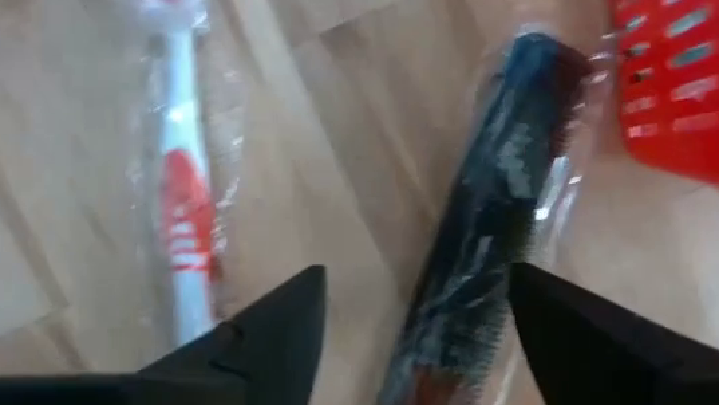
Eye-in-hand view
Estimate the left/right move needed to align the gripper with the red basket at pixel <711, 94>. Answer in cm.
5.8 centimetres right
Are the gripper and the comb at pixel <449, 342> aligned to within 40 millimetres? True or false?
true
